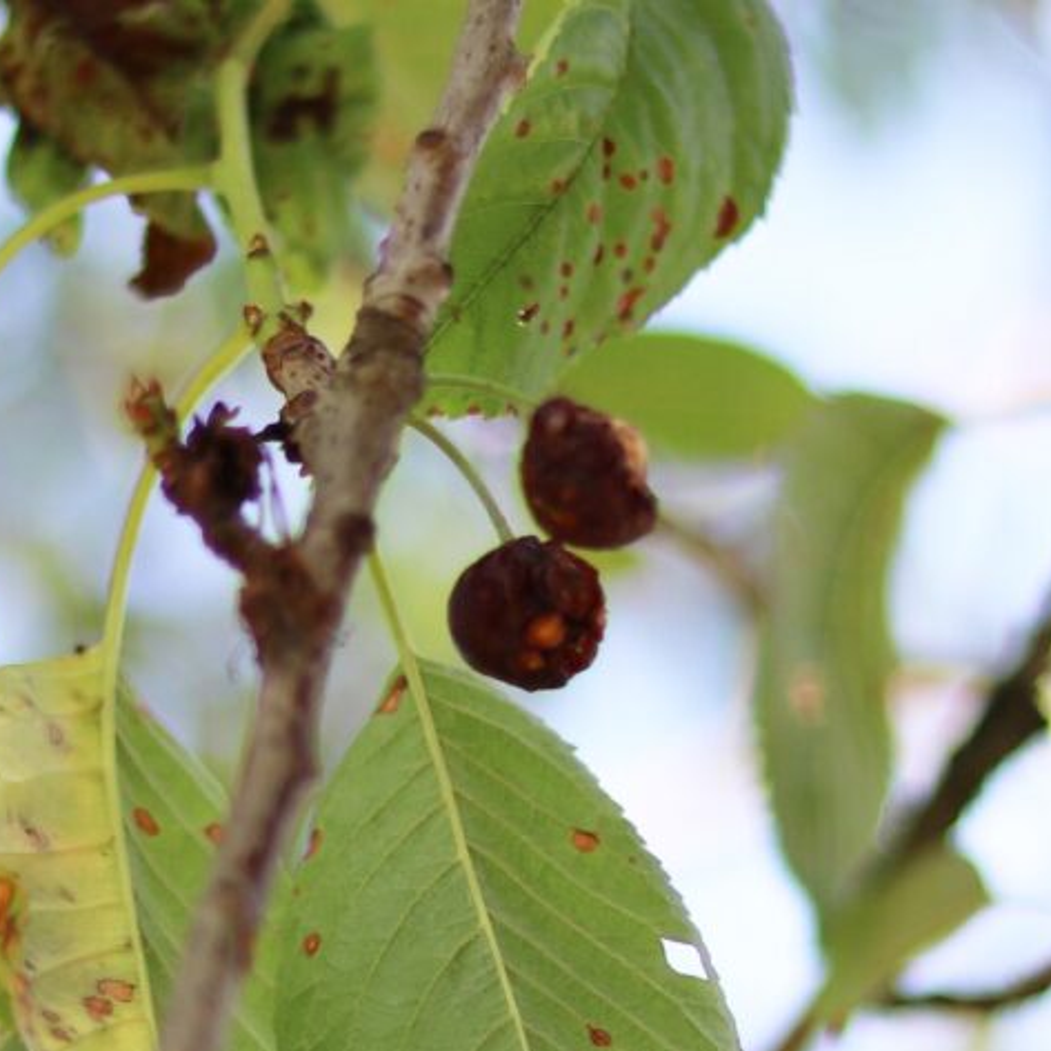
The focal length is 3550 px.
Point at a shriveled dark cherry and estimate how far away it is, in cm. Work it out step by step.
Location: (529, 614)
Edges: (449, 603), (605, 625)
Span in pixels = √((605 − 449)² + (625 − 603)²) = 158 px
True span ≈ 1.3 cm
Depth = focal length × true span / span in pixels = 3550 × 1.3 / 158 = 29.2 cm
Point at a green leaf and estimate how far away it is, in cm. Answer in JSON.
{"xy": [98, 1049], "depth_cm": 30.1}
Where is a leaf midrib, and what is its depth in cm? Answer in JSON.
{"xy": [489, 945], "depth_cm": 30.6}
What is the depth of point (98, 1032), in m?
0.301
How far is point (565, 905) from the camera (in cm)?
30.6
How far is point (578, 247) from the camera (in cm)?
30.7
